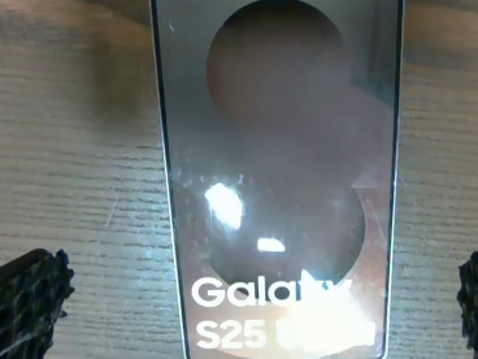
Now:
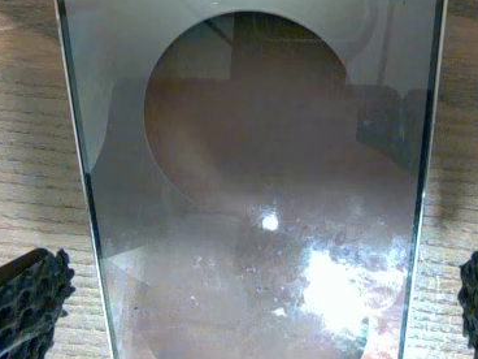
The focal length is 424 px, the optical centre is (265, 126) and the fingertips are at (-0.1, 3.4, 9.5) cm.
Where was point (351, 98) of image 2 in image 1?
[345, 55]
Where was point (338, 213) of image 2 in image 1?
[338, 140]
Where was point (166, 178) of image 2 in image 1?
[219, 118]
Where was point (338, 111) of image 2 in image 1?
[337, 64]
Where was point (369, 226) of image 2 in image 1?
[363, 145]
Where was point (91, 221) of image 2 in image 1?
[163, 153]
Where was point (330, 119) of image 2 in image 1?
[332, 70]
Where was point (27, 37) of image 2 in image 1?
[121, 22]
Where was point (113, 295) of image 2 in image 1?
[178, 210]
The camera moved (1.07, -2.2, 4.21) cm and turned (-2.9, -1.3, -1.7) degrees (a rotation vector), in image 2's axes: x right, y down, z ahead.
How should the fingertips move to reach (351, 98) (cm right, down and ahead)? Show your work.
Match in image 1: (345, 55)
Lens distortion: small
With the camera's turn undone = (345, 55) rotated by (2.9, 1.3, 1.7) degrees = (358, 35)
Parallax in y = 35 - 98 = -63 px
Pixels from centre = 35 - 126 = -91 px
Depth = (focal length * move down - pixels from centre * move ahead) / parallax = (424 * (-2.2) - (-91) * 4.21) / (-63) = (-932.8 - (-383.11)) / (-63) = -549.69 / (-63) = 8.7 cm
Right of the camera = (x - centre x) * depth / focal length = (351 - 265) * 8.7 / 424 = 1.8 cm
Down from the camera = (y - centre y) * depth / focal length = (98 - 126) * 8.7 / 424 = -0.6 cm
Offset = (right, down, depth) - fingertips = (1.8, -0.6, 8.7) - (-0.1, 3.4, 9.5) = (1.9, -4.0, -0.8) cm
Would closing now pinch that exact spot? no
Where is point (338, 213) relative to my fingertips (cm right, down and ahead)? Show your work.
Match in image 1: (338, 140)
Lens distortion: small
With the camera's turn undone = (338, 140) rotated by (2.9, 1.3, 1.7) degrees = (348, 121)
Parallax in y = 121 - 213 = -92 px
Pixels from centre = 121 - 126 = -5 px
Depth = (focal length * move down - pixels from centre * move ahead) / parallax = (424 * (-2.2) - (-5) * 4.21) / (-92) = (-932.8 - (-21.05)) / (-92) = -911.75 / (-92) = 9.9 cm
Right of the camera = (x - centre x) * depth / focal length = (338 - 265) * 9.9 / 424 = 1.7 cm
Down from the camera = (y - centre y) * depth / focal length = (213 - 126) * 9.9 / 424 = 2.0 cm
Offset = (right, down, depth) - fingertips = (1.7, 2.0, 9.9) - (-0.1, 3.4, 9.5) = (1.8, -1.4, 0.4) cm
Would closing now pinch that exact spot? maybe
